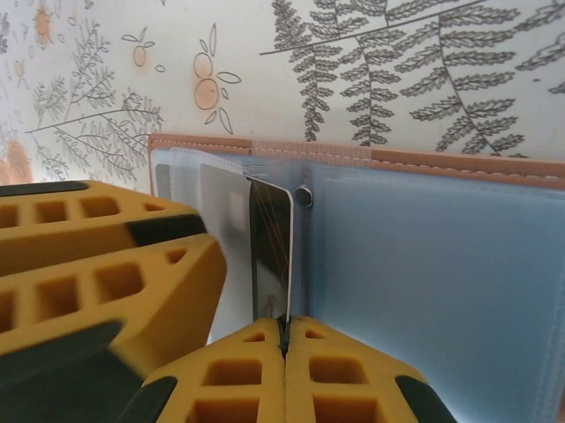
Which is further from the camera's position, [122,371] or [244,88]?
[244,88]

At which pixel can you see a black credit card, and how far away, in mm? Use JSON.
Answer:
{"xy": [269, 251], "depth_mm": 109}

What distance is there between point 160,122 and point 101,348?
106 millimetres

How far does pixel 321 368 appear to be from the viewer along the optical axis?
0.236 ft

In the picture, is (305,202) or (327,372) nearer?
(327,372)

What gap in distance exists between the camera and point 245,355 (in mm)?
71

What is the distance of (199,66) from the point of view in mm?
126

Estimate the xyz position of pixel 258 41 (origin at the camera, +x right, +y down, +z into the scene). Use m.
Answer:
(-0.008, -0.053, 0.109)

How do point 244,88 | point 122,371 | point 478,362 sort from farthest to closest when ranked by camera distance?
point 244,88 > point 478,362 > point 122,371

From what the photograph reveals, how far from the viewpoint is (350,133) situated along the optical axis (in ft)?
0.321

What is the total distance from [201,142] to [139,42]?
52mm

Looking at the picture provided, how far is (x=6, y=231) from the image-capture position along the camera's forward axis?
8.3 centimetres

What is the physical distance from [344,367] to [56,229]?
7.7 cm

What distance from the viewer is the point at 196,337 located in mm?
90

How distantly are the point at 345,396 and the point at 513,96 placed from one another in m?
0.070

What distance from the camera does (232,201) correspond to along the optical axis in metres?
0.124

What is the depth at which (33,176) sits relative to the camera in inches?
9.65

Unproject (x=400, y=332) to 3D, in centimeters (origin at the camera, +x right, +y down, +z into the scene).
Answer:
(3.4, 3.6, 10.1)
